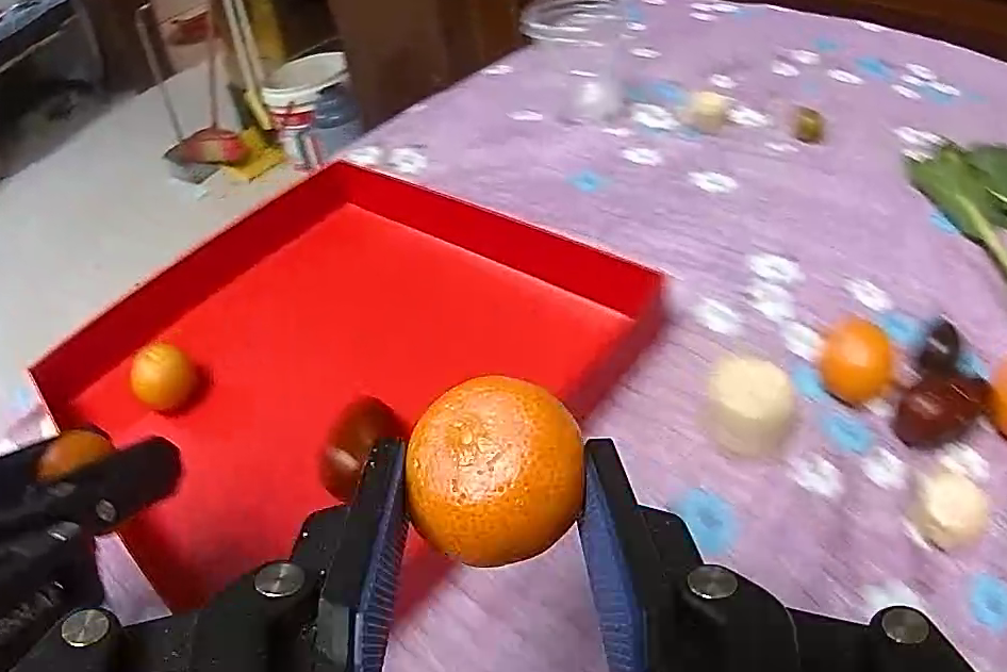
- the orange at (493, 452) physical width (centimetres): 3.0
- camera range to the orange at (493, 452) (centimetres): 10.6
